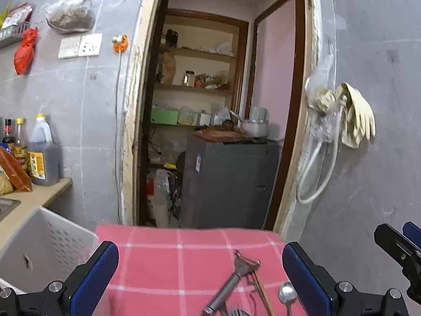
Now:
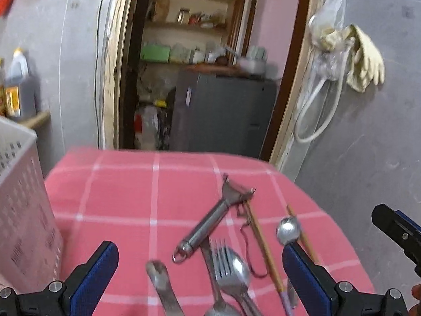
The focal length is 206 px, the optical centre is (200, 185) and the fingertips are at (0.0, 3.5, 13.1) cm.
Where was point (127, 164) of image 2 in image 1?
[154, 242]
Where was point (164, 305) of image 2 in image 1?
out of view
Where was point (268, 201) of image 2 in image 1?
[271, 269]
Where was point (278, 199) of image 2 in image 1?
[280, 267]
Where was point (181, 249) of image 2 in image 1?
[205, 312]
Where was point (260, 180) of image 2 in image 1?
[265, 251]
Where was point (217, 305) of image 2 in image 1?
out of view
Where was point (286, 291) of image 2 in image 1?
out of view
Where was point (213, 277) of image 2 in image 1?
out of view
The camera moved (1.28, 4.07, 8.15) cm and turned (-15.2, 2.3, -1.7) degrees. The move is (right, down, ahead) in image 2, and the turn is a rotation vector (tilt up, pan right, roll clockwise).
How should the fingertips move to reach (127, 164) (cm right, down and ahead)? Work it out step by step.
In image 1: (154, 242)
Lens distortion: too large to triangulate
Estimated depth ~ 32.9 cm
Right of the camera ~ -12.4 cm
Down from the camera ~ -3.6 cm
From the fingertips = (right, down, depth) - fingertips = (-12.4, -3.6, 32.9) - (0.0, 3.5, 13.1) = (-12.4, -7.1, 19.8) cm
Is that point where the fingertips would close? no
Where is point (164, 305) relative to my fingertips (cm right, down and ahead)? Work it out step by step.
In image 1: out of view, so can't triangulate
Estimated depth ~ 17.1 cm
Right of the camera ~ -3.5 cm
Down from the camera ~ 11.5 cm
From the fingertips = (right, down, depth) - fingertips = (-3.5, 11.5, 17.1) - (0.0, 3.5, 13.1) = (-3.5, 8.0, 4.0) cm
Is that point where the fingertips would close? no
